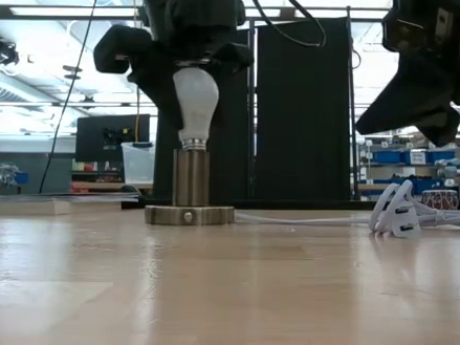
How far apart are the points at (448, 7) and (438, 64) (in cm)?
5.4
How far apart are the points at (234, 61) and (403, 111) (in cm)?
23.5
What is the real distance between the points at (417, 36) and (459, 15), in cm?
10.5
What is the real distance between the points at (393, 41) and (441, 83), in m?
0.10
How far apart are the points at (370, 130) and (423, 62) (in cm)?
6.9
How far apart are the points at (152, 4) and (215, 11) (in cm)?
9.1
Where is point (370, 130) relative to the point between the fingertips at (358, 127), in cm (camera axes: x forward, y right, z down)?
-0.3, 0.9, 0.3
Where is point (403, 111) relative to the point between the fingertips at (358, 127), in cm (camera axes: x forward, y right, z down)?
-2.3, 3.0, -1.1
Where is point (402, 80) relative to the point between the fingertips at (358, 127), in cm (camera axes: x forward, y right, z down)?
-1.3, 3.4, -4.0
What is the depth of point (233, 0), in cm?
34.9
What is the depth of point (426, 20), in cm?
30.5
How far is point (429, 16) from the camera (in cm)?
30.4
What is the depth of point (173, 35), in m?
0.36
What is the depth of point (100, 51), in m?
0.34
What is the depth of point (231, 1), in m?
0.35
